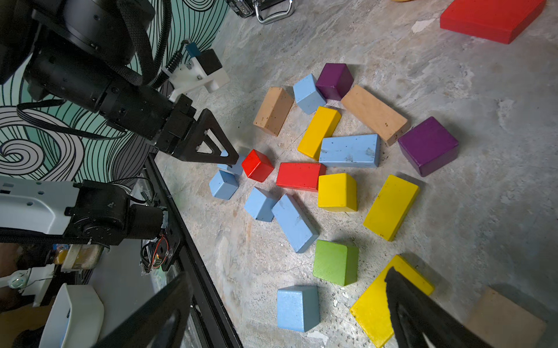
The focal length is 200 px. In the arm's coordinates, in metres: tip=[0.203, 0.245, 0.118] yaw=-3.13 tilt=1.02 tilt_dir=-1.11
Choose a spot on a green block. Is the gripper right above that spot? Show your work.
Green block: at (335, 262)
Where the gripper would land: (347, 276)
Offset right in the picture ≈ -0.008 m
Offset up in the picture ≈ 0.010 m
Picture right, in the arm's axes = (cos(yaw), sin(yaw)) = (cos(-3.13), sin(-3.13)) = (-1.000, -0.012)
Picture up, in the arm's axes = (-sin(yaw), cos(yaw)) = (0.012, -1.000)
Move = offset right × picture right + offset up × picture up = -0.008 × (-1.000, -0.012) + 0.010 × (0.012, -1.000) = (0.008, -0.010) m
New position = tip + move = (0.203, 0.245) + (0.008, -0.010) = (0.211, 0.235) m
Length of the move = √(0.008² + (-0.010)²) = 0.013 m
Lined up (within 0.02 m)? 0.013 < 0.02, so yes
